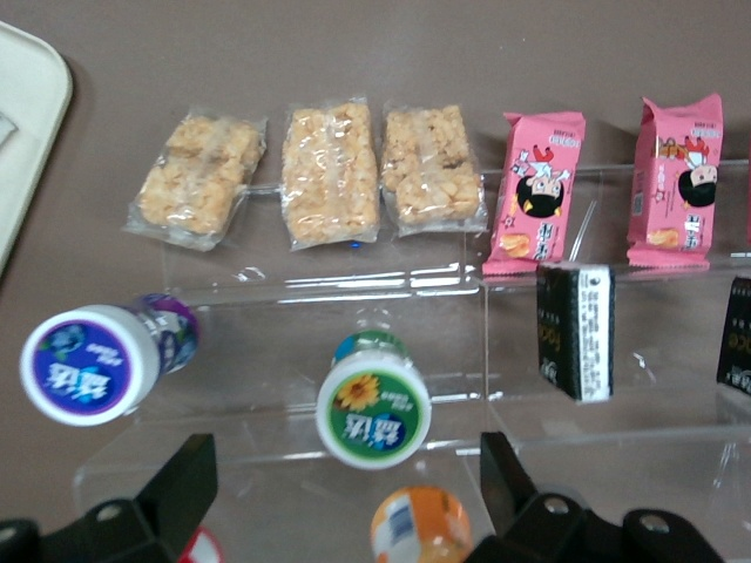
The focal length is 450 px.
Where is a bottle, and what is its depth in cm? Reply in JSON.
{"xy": [95, 358], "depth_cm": 20.5}
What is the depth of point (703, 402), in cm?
39.3
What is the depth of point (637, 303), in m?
0.386
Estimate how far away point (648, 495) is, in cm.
38.2
